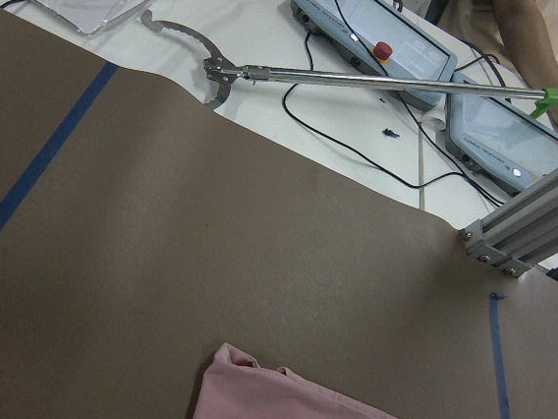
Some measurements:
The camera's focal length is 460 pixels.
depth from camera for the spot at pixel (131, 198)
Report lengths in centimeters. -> approx. 32.5 cm
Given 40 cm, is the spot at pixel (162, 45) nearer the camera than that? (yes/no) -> no
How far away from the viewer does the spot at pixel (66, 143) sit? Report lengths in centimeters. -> approx. 32.6 cm
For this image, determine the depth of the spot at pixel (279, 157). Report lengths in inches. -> approx. 16.3 in
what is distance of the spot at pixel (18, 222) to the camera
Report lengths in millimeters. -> approx. 281 mm
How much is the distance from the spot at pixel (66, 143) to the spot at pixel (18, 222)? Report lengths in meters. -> approx. 0.072 m
